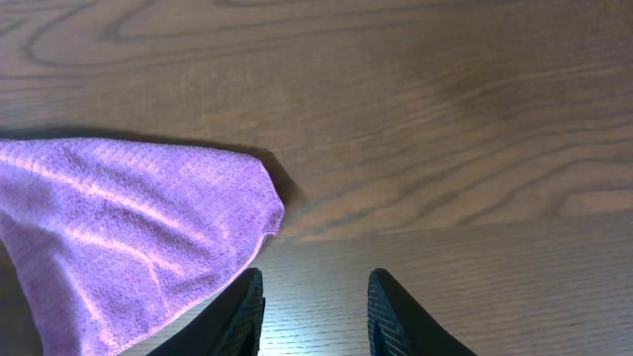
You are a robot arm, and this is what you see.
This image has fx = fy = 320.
Could you tell me how far apart pixel column 559, row 138 and pixel column 258, row 259 really are?
281 millimeters
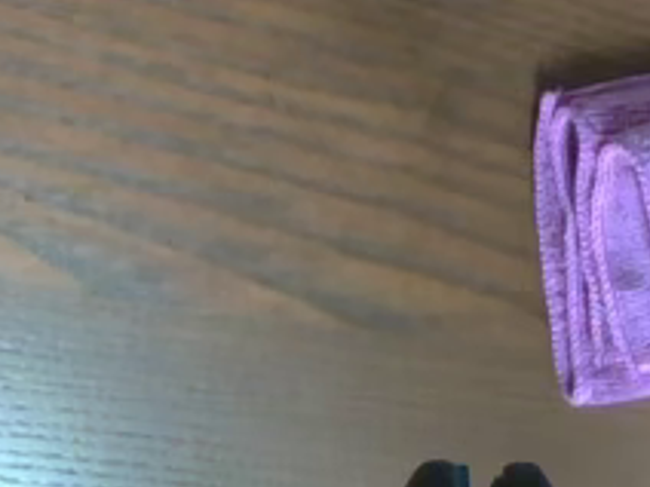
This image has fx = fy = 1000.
Could you tell me how far apart pixel column 90, row 38 and pixel column 96, row 375 really are?
97 millimeters
